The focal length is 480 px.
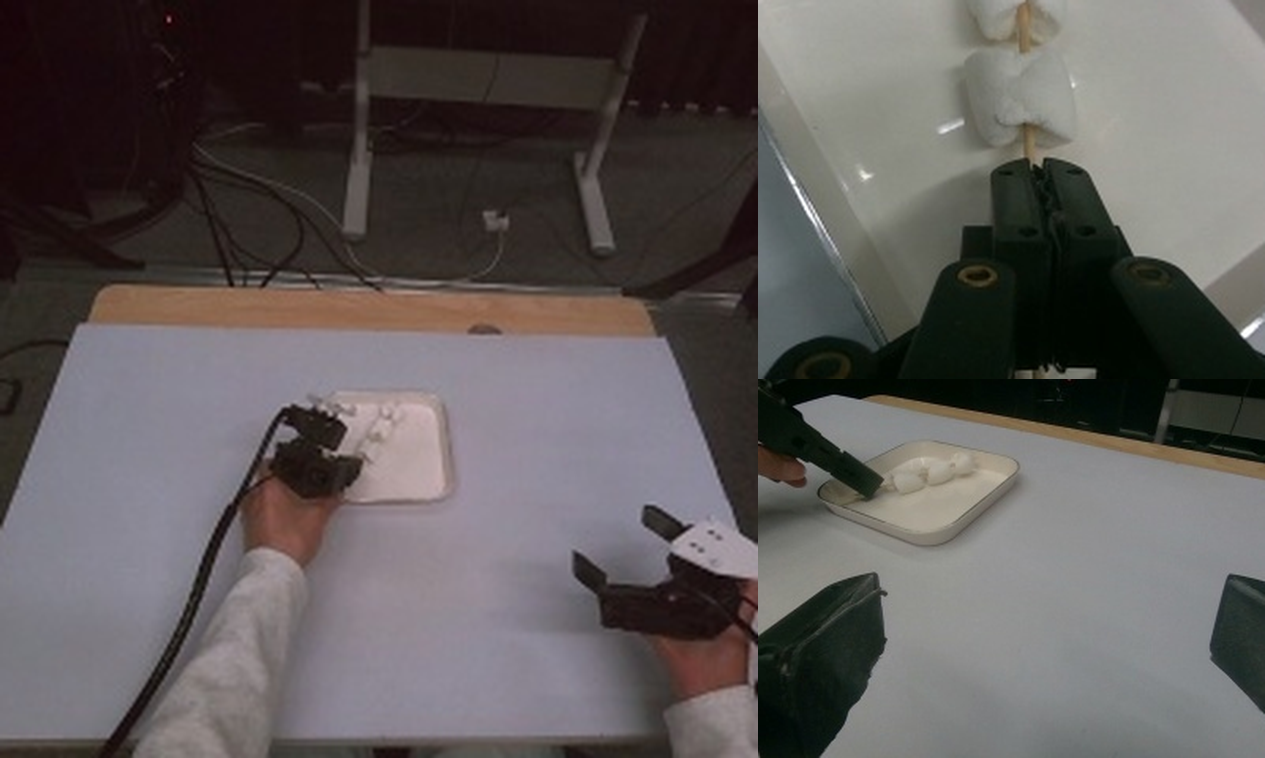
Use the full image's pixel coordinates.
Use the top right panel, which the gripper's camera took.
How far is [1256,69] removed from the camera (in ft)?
0.490

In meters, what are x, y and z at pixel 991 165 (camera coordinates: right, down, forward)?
(-0.005, -0.006, 0.121)

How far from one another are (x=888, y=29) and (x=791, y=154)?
0.163ft

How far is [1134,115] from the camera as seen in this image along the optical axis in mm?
135

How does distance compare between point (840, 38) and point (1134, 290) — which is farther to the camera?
point (840, 38)

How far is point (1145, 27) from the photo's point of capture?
0.147m

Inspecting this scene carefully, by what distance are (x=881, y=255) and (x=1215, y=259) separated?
8.4 centimetres

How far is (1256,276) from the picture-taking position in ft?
0.394

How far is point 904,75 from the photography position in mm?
125

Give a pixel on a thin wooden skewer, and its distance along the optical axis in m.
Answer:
[1028, 145], 0.110 m

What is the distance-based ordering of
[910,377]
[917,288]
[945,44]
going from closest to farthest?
[910,377] → [917,288] → [945,44]

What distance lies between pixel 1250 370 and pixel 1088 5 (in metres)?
0.120

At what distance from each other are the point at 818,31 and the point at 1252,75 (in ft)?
0.420

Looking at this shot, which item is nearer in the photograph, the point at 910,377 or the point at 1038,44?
the point at 910,377

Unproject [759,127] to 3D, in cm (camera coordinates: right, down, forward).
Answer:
(-6.2, -1.5, 11.4)

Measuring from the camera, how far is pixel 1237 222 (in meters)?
0.130

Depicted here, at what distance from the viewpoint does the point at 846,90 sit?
0.394 feet

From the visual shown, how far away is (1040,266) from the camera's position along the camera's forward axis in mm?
73
